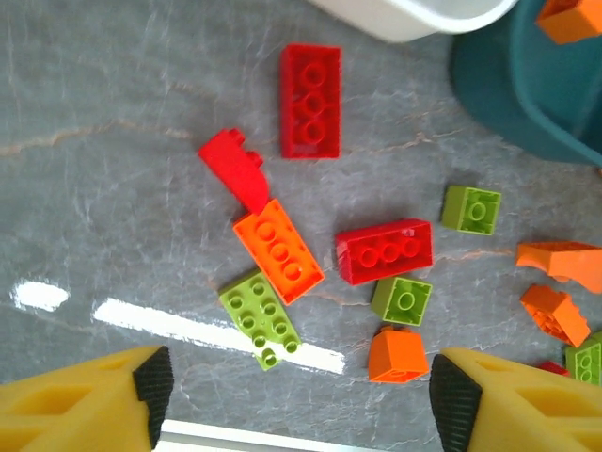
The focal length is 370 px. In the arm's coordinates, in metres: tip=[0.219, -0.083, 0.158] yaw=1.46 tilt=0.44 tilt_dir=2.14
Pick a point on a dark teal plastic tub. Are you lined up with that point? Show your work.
Dark teal plastic tub: pixel (523, 84)
Going straight down, the gripper lands at: (221, 243)
Error right in the picture ≈ 0.161 m
Error up in the picture ≈ 0.088 m
Picture right, in the arm's axes = (cos(yaw), sin(yaw)) = (cos(1.46), sin(1.46)) = (0.111, 0.994)
Picture up, in the arm's axes = (-sin(yaw), cos(yaw)) = (-0.994, 0.111)
Move = error right × picture right + error up × picture up = 0.161 × (0.111, 0.994) + 0.088 × (-0.994, 0.111) = (-0.070, 0.170) m
Target = tip + move = (0.219, -0.083) + (-0.070, 0.170) = (0.149, 0.087) m
Length of the move = √((-0.070)² + 0.170²) = 0.184 m
Lined up (within 0.02 m)? 0.184 ≥ 0.02, so no
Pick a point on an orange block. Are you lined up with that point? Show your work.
Orange block: pixel (268, 234)
Going straight down, the gripper lands at: (221, 243)
Error right in the picture ≈ 0.028 m
Error up in the picture ≈ 0.005 m
Picture right, in the arm's axes = (cos(yaw), sin(yaw)) = (cos(1.46), sin(1.46)) = (0.111, 0.994)
Picture up, in the arm's axes = (-sin(yaw), cos(yaw)) = (-0.994, 0.111)
Move = error right × picture right + error up × picture up = 0.028 × (0.111, 0.994) + 0.005 × (-0.994, 0.111) = (-0.002, 0.028) m
Target = tip + move = (0.219, -0.083) + (-0.002, 0.028) = (0.217, -0.055) m
Length of the move = √((-0.002)² + 0.028²) = 0.028 m
Lined up (within 0.02 m)? 0.028 ≥ 0.02, so no
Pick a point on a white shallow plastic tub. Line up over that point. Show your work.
White shallow plastic tub: pixel (396, 21)
Going straight down, the gripper lands at: (221, 243)
Error right in the picture ≈ 0.095 m
Error up in the picture ≈ 0.123 m
Picture right, in the arm's axes = (cos(yaw), sin(yaw)) = (cos(1.46), sin(1.46)) = (0.111, 0.994)
Picture up, in the arm's axes = (-sin(yaw), cos(yaw)) = (-0.994, 0.111)
Move = error right × picture right + error up × picture up = 0.095 × (0.111, 0.994) + 0.123 × (-0.994, 0.111) = (-0.112, 0.108) m
Target = tip + move = (0.219, -0.083) + (-0.112, 0.108) = (0.107, 0.025) m
Length of the move = √((-0.112)² + 0.108²) = 0.156 m
Lined up already (within 0.02 m)? 0.156 ≥ 0.02, so no
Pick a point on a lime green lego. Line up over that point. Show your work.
Lime green lego: pixel (471, 209)
Going straight down, the gripper lands at: (221, 243)
Error right in the picture ≈ 0.174 m
Error up in the picture ≈ 0.013 m
Picture right, in the arm's axes = (cos(yaw), sin(yaw)) = (cos(1.46), sin(1.46)) = (0.111, 0.994)
Picture up, in the arm's axes = (-sin(yaw), cos(yaw)) = (-0.994, 0.111)
Move = error right × picture right + error up × picture up = 0.174 × (0.111, 0.994) + 0.013 × (-0.994, 0.111) = (0.006, 0.174) m
Target = tip + move = (0.219, -0.083) + (0.006, 0.174) = (0.225, 0.091) m
Length of the move = √(0.006² + 0.174²) = 0.174 m
Lined up already (within 0.02 m)? 0.174 ≥ 0.02, so no
